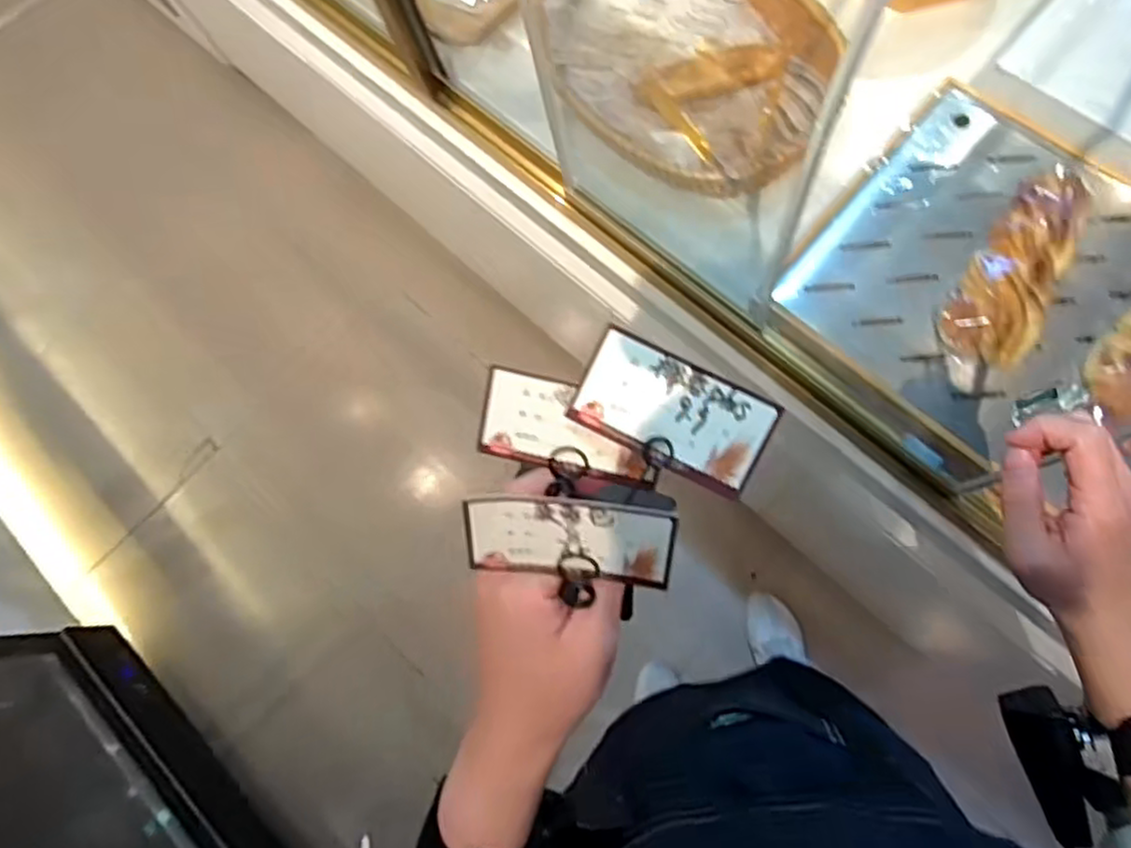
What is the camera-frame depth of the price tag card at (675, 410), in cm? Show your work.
Edges: (585, 368), (762, 455)
Actual size parallel to the image plane ≈ 8.9 cm
Size in the image = √((762 - 585)² + (455 - 368)²) = 197 px
Focal length ≈ 700 px
Depth = focal length × actual size / size in the image = 700 × 8.9 / 197 = 31.6 cm
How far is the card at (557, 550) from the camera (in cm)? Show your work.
Edges: (466, 542), (673, 559)
Actual size parallel to the image plane ≈ 8.9 cm
Size in the image = √((673 - 466)² + (559 - 542)²) = 208 px
Depth = focal length × actual size / size in the image = 700 × 8.9 / 208 = 30.0 cm
